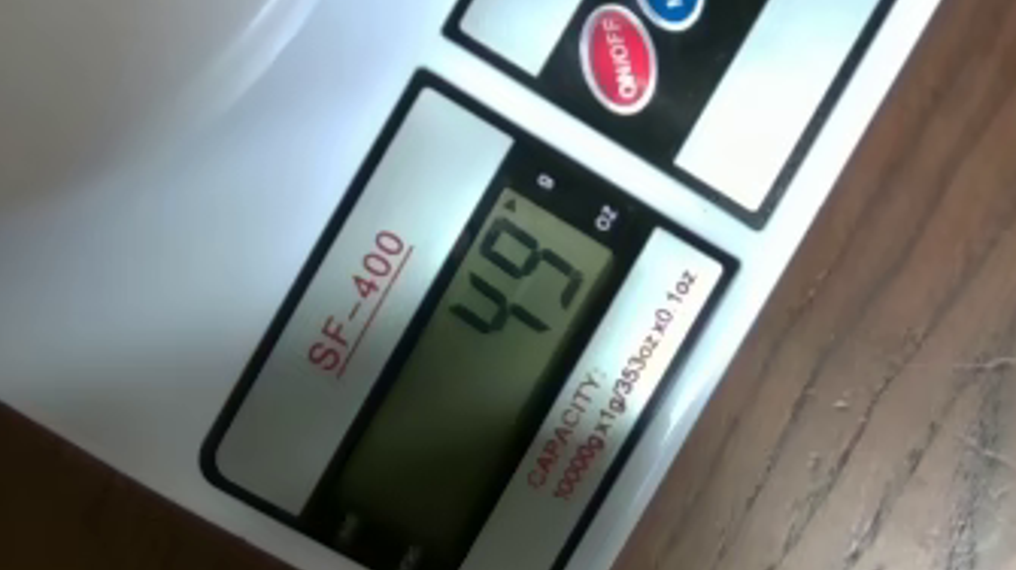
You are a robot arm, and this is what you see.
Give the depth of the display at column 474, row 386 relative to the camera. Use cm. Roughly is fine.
15 cm
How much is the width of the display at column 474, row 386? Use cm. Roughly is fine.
2 cm
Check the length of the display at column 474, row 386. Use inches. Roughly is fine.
2 in
